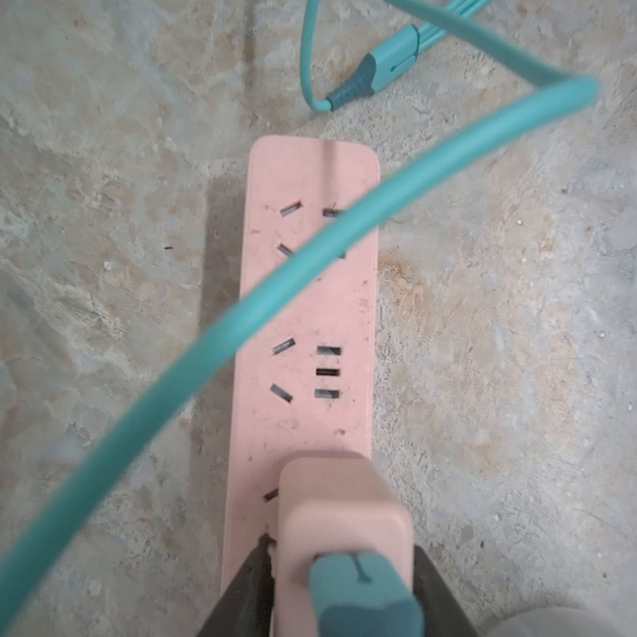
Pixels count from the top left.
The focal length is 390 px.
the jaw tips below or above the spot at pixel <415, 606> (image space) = Above.
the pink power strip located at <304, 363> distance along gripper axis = 3.7 cm.
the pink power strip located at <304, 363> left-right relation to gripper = Left.
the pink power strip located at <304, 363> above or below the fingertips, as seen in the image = Above.
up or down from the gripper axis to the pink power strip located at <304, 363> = Up.
